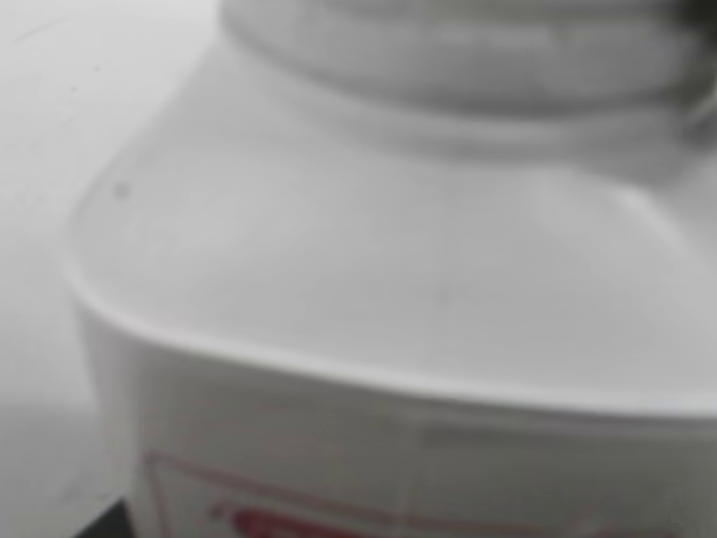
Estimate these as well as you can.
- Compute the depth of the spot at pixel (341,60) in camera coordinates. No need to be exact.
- 27 cm
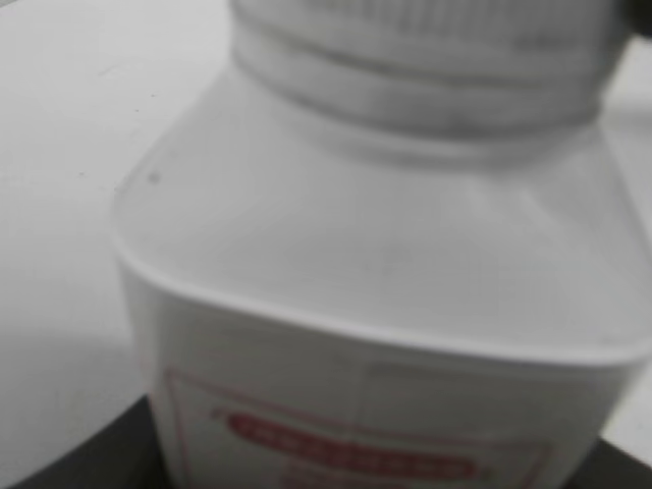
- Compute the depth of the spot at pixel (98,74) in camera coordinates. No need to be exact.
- 28 cm
